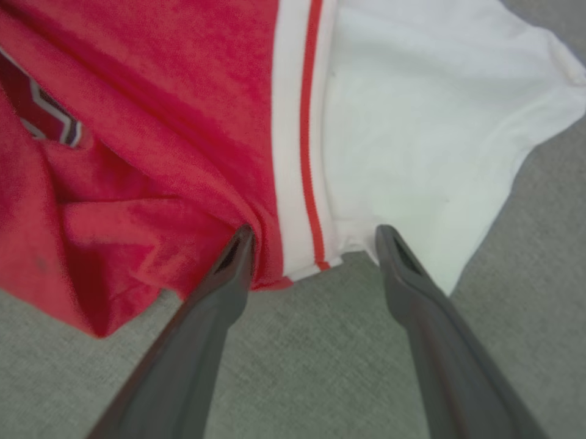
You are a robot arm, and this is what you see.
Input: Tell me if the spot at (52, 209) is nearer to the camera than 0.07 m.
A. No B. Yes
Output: A.
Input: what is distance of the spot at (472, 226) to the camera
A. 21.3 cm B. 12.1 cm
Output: B.
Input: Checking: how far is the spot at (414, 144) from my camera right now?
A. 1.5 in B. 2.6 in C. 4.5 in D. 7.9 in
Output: C.
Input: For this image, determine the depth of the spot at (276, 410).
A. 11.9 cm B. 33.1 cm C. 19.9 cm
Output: A.
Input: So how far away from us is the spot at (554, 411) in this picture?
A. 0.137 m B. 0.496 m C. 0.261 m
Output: A.
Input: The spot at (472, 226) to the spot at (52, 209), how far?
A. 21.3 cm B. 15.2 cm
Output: B.
